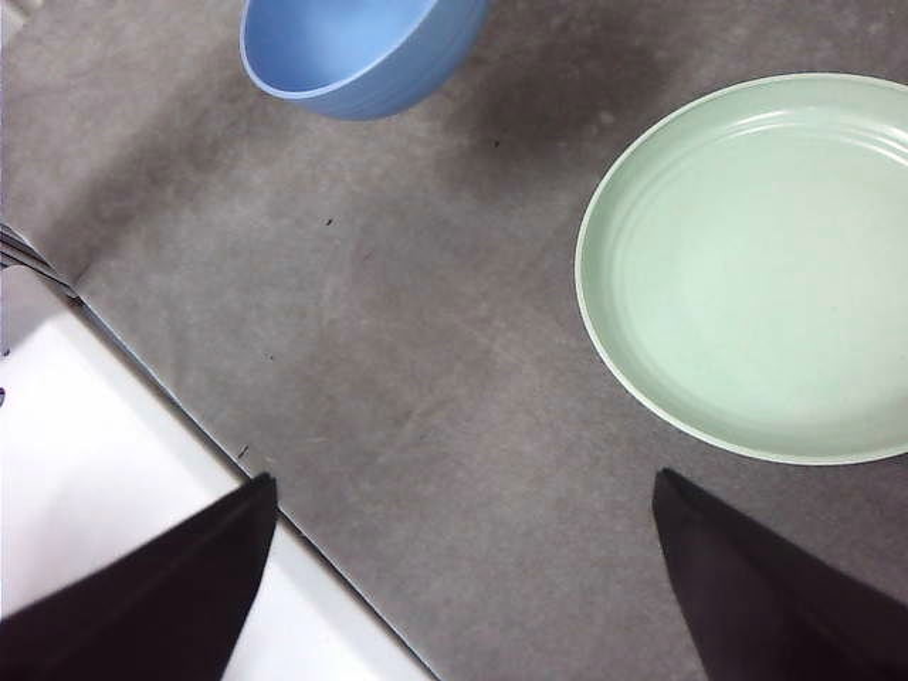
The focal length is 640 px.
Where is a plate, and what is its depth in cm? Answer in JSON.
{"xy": [766, 263], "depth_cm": 32.1}
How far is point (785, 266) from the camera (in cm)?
31.7
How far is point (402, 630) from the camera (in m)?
0.316
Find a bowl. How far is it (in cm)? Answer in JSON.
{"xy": [355, 50], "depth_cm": 36.1}
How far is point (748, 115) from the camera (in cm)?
34.2
